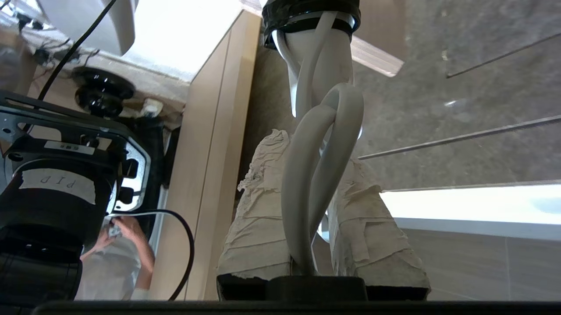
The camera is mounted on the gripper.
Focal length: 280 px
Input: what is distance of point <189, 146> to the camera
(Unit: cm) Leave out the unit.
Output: 107.8
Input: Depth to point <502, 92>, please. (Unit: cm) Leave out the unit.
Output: 30.8
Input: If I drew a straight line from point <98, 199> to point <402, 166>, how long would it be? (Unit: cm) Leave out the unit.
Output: 37.8
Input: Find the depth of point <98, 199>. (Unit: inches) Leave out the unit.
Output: 10.9
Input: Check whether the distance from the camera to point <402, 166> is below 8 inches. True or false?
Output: false
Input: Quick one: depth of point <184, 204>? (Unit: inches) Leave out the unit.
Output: 37.8
